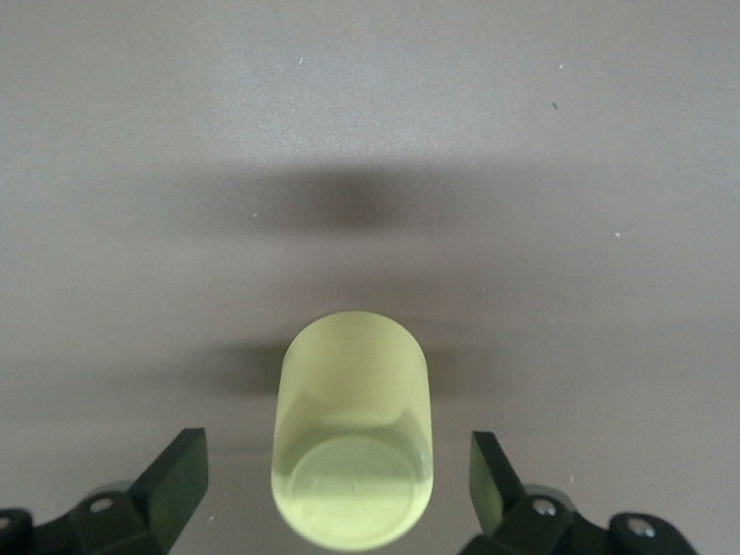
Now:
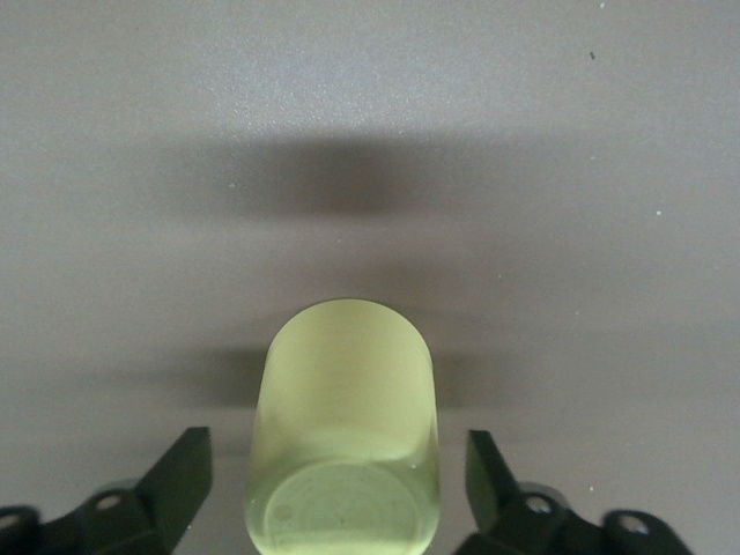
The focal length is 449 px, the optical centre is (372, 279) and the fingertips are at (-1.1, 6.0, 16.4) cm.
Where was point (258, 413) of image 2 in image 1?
[279, 404]
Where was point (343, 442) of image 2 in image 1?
[351, 426]
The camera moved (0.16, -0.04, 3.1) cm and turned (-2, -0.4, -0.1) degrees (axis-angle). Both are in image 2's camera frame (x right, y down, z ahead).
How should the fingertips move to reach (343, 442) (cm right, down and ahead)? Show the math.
Same point in image 1: (351, 426)
Lens distortion: small
With the camera's turn undone = (351, 426) rotated by (2, 0.4, 0.1) degrees = (354, 409)
Disparity in y = 409 - 442 = -33 px
Pixels from centre = 409 - 279 = 130 px
Depth = (focal length · move down - pixels from centre · move ahead) / disparity = (449 · (-0.04) - 130 · 3.1) / (-33) = (-17.96 - 403) / (-33) = -420.96 / (-33) = 12.8 cm
Right of the camera = (x - centre x) · depth / focal length = (343 - 372) · 12.8 / 449 = -0.8 cm
Down from the camera = (y - centre y) · depth / focal length = (442 - 279) · 12.8 / 449 = 4.6 cm
From the fingertips = (right, down, depth) - fingertips = (-0.8, 4.6, 12.8) - (-1.1, 6.0, 16.4) = (0.3, -1.4, -3.6) cm
Would closing now pinch that exact spot? maybe
